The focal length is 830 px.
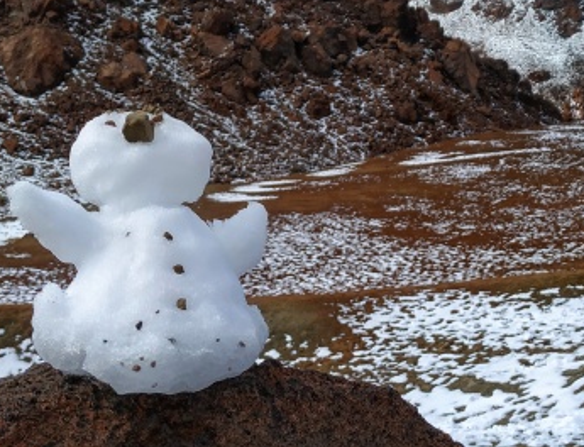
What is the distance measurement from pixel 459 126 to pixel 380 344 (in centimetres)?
3215

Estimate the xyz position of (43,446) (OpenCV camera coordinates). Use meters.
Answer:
(-0.93, 0.83, 3.30)

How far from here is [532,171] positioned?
109 feet

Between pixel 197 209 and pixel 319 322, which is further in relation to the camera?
pixel 197 209

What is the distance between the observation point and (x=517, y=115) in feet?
160

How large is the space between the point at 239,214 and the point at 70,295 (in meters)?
0.86

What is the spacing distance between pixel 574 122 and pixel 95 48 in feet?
94.1

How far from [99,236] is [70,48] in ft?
127

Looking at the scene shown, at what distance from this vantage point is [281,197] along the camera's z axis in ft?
101

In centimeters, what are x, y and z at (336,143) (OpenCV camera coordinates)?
(214, -392, 4016)

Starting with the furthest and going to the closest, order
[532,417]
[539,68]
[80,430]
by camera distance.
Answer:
[539,68]
[532,417]
[80,430]

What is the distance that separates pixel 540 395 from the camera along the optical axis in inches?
435

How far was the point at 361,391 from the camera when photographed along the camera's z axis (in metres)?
3.72

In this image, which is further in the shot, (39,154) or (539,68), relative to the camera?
(539,68)

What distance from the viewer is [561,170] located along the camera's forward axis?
3333 centimetres

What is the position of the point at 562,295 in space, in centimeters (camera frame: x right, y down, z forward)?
(484, 130, 1452)

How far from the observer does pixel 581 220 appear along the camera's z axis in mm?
24528

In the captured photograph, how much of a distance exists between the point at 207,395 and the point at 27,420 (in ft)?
2.20

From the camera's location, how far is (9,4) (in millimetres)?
42527

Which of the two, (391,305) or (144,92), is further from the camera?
(144,92)

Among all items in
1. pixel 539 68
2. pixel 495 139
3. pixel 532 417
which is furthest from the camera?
pixel 539 68

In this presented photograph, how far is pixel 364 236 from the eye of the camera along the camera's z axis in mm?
24272

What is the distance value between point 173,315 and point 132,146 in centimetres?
77
